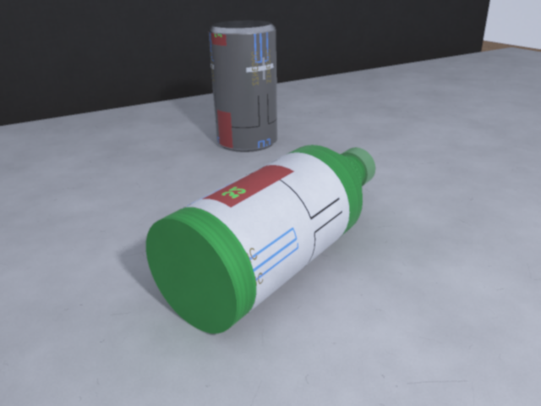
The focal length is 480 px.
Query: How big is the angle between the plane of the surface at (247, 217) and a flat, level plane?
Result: 32 degrees
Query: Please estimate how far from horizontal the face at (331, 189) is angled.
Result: 53 degrees
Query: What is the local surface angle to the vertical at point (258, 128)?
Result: 0 degrees
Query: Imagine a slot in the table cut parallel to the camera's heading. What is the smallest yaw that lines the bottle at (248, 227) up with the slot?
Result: 39 degrees
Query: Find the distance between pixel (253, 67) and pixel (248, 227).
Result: 0.256 m
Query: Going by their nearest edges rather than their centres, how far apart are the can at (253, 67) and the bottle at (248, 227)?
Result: 0.130 m
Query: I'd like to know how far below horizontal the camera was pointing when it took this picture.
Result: 27 degrees
